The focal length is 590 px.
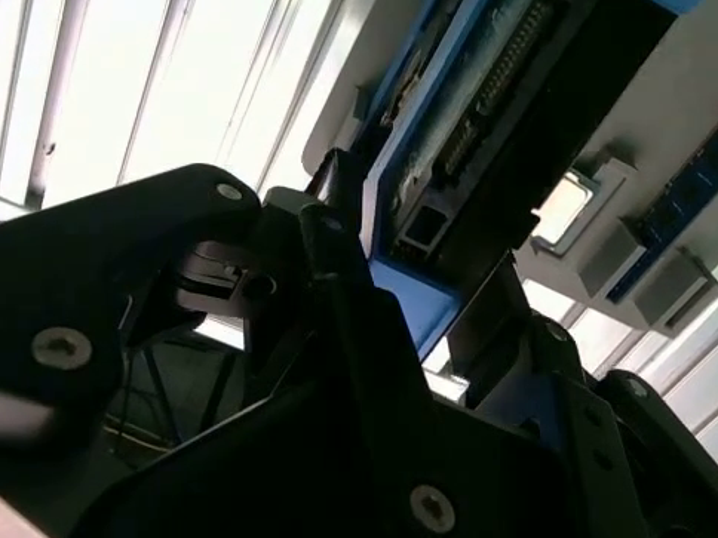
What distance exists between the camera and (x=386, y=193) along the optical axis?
13.4 centimetres

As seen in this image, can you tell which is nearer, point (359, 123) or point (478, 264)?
point (478, 264)

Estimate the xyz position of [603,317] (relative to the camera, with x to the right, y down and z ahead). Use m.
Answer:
(0.134, 0.027, 0.320)

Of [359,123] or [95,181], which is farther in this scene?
[95,181]

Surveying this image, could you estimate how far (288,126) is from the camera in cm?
27.0

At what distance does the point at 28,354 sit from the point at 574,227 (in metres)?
0.249

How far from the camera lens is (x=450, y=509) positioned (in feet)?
0.216

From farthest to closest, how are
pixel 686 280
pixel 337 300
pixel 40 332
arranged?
pixel 686 280 → pixel 337 300 → pixel 40 332

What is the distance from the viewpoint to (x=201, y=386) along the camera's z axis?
145.7cm

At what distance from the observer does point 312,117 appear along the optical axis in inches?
10.50

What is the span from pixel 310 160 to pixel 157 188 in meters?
0.174

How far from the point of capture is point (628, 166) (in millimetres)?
251

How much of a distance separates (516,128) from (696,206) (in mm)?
183

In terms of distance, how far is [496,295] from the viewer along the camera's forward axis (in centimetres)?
13.2

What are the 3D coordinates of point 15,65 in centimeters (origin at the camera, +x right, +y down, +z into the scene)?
(-15.3, -9.1, 26.1)

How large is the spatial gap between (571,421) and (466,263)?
39 millimetres

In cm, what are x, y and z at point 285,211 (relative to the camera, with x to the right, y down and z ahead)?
(-1.5, -1.2, 11.8)

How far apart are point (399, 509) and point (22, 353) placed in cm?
4.4

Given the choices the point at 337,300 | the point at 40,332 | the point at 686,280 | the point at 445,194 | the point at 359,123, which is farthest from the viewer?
the point at 686,280

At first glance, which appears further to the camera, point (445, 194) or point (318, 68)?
point (318, 68)

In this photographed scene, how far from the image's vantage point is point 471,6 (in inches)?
5.10

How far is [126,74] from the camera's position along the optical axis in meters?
0.261

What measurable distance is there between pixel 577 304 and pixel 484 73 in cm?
23.3
